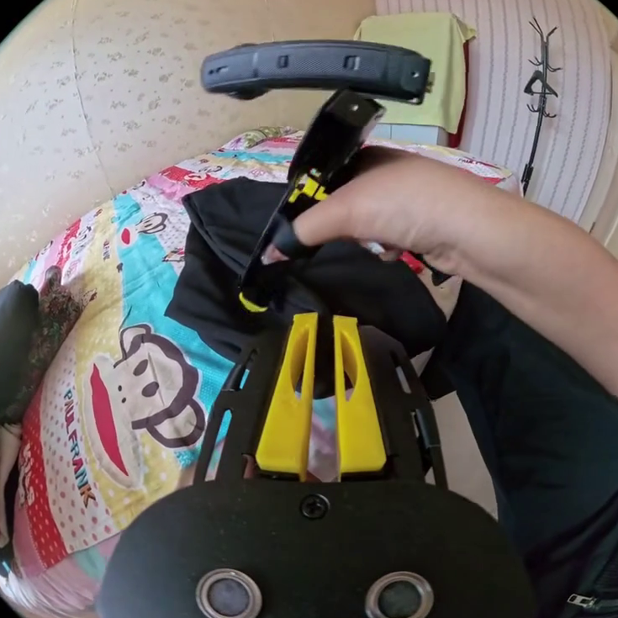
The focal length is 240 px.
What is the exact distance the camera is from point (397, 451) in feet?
0.195

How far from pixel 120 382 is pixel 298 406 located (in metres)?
0.294

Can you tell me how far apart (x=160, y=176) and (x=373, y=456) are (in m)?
1.563

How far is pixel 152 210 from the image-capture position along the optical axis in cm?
70.7

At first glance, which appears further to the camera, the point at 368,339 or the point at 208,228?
the point at 208,228

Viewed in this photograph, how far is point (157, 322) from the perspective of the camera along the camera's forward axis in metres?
0.309

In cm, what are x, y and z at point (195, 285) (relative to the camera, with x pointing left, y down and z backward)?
(16.4, -3.5, -32.2)

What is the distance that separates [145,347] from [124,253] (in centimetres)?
39.7

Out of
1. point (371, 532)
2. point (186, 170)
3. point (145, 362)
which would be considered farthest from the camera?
point (186, 170)

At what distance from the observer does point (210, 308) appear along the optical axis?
0.290 metres

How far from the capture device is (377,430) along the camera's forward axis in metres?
0.066

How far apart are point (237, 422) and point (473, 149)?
255.3 cm

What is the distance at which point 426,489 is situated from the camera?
4.4 cm

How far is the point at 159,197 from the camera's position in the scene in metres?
0.832

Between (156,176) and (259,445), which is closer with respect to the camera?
(259,445)

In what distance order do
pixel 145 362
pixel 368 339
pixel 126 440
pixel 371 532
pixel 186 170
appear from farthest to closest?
pixel 186 170, pixel 145 362, pixel 126 440, pixel 368 339, pixel 371 532

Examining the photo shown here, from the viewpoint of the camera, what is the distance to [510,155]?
1.297 metres

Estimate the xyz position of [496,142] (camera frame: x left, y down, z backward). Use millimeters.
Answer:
(-1546, -1457, -1321)

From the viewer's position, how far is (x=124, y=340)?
0.942ft

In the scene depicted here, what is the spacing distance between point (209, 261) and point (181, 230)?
28.1 centimetres

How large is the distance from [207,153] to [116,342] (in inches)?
58.85

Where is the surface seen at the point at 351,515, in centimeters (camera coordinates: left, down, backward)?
(-0.9, 4.7, -4.1)

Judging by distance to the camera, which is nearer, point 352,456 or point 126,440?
point 352,456
